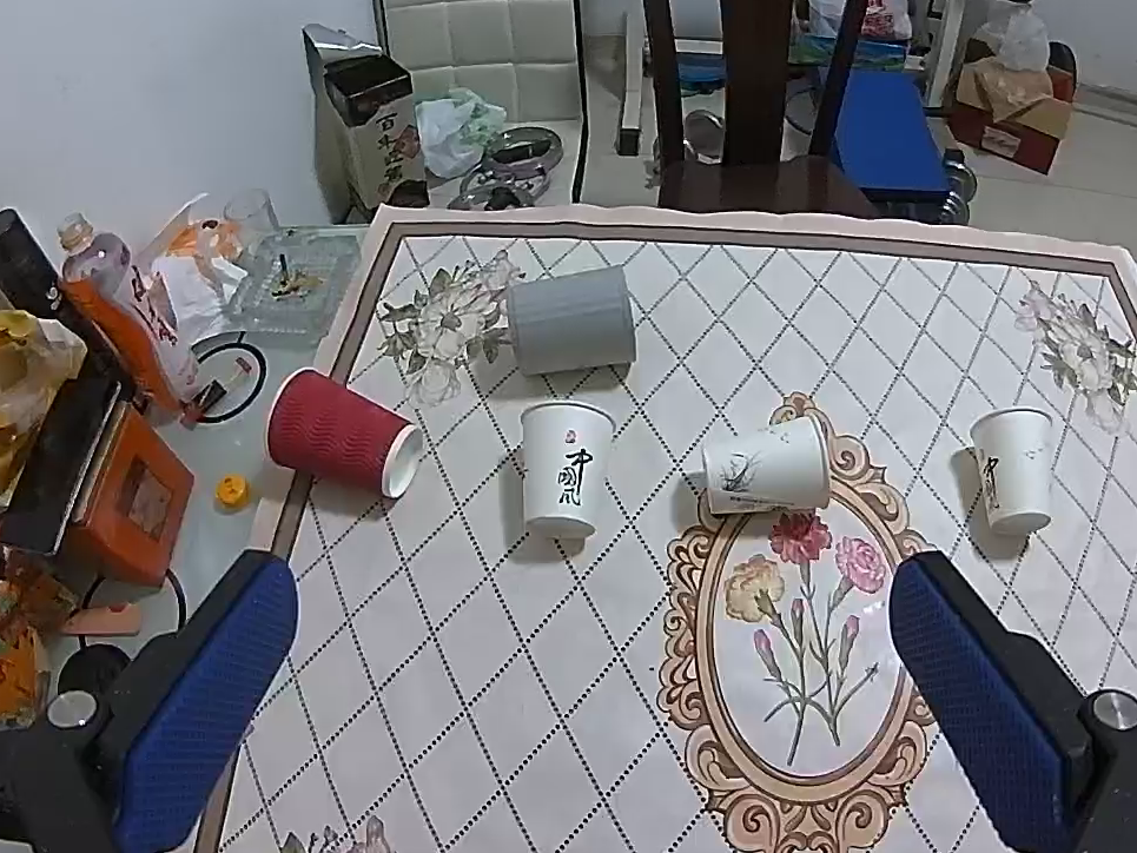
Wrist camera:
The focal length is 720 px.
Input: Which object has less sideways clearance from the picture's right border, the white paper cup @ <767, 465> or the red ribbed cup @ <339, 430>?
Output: The white paper cup
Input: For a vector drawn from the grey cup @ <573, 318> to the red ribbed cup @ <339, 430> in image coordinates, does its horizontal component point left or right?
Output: Left
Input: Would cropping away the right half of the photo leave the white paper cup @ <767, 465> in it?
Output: No
